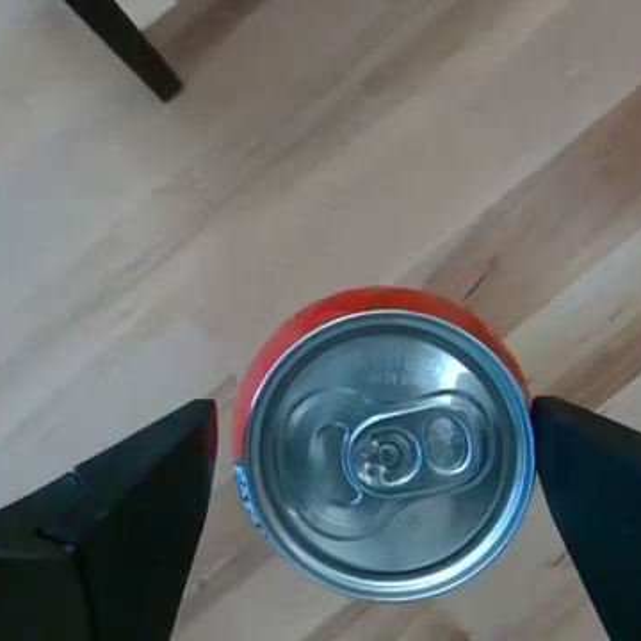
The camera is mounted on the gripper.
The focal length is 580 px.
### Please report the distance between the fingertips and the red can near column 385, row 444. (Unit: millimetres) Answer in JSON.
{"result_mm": 6}

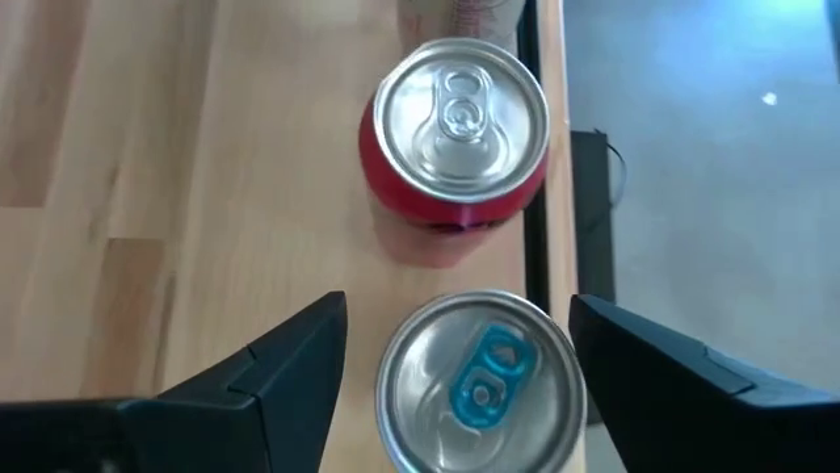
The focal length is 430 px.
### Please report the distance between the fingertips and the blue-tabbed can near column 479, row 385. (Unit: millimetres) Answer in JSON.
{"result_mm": 18}

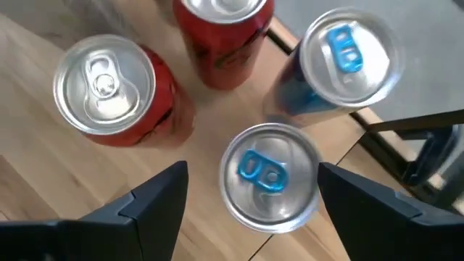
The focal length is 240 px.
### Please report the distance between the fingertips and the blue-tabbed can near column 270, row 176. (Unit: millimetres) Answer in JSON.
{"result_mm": 10}

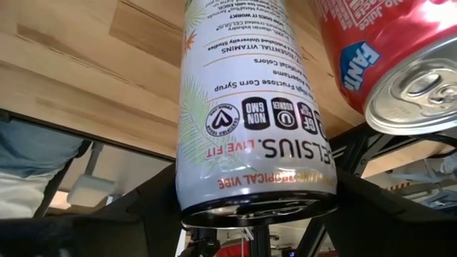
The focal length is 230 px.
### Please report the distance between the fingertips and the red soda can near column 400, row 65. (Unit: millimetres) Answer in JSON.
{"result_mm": 68}

